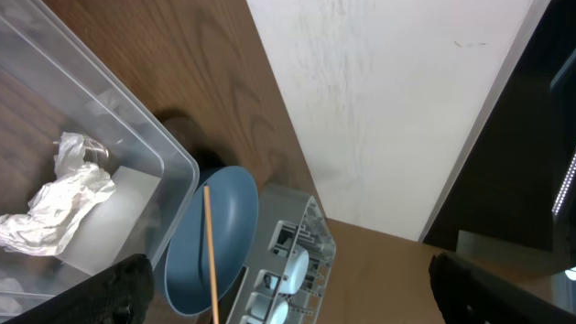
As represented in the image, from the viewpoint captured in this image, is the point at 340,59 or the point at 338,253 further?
the point at 338,253

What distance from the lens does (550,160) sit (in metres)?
0.548

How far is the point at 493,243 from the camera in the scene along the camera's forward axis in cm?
103.8

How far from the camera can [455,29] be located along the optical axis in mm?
374

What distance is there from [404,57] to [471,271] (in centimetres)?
42.1

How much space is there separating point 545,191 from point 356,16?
0.590 meters

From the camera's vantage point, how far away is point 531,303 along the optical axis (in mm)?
61

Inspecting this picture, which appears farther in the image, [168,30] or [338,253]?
[338,253]

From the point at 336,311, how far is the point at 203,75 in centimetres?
96.2

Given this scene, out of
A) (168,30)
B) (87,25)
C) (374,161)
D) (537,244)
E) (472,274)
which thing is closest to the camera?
(472,274)

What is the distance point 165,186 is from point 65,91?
0.101 meters

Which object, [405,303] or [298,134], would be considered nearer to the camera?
[298,134]

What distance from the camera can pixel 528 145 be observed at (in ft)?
1.737

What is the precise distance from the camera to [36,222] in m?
0.221

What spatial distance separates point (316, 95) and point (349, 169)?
0.950ft

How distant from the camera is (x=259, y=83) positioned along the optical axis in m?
0.520

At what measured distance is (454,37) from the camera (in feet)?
1.256

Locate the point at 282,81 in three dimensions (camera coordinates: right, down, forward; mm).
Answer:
(-11, -155, 571)

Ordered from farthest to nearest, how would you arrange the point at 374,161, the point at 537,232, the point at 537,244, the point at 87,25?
the point at 537,244, the point at 537,232, the point at 374,161, the point at 87,25

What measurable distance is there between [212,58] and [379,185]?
58.8 cm

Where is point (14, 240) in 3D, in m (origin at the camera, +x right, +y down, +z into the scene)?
(-0.200, 0.057, 0.216)

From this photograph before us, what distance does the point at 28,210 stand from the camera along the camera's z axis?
229 mm

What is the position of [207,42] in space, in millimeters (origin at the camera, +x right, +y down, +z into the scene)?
(-103, -153, 381)
